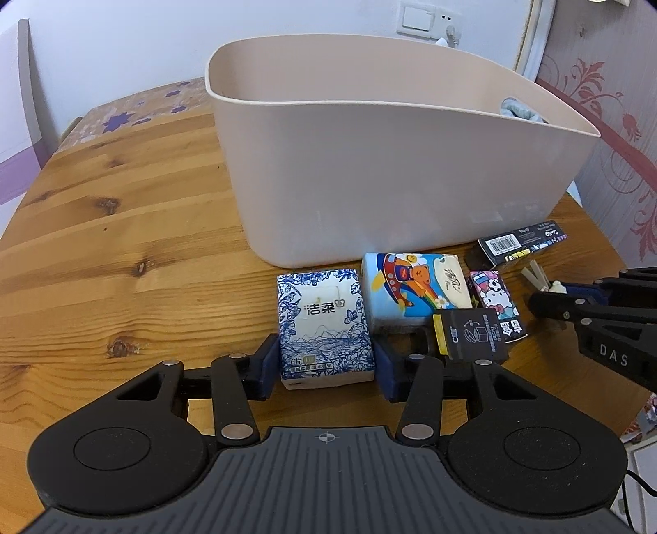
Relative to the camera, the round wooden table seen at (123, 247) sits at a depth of twenty-one centimetres.
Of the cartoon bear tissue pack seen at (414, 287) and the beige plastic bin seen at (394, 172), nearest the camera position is the beige plastic bin.
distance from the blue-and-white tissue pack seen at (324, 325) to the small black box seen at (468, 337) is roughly eight centimetres
